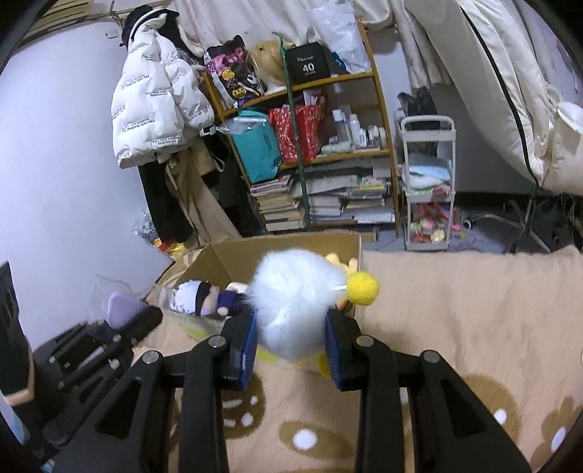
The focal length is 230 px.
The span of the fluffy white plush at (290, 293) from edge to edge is 1.6 inches.
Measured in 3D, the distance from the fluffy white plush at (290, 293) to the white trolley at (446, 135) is 29.5 inches.
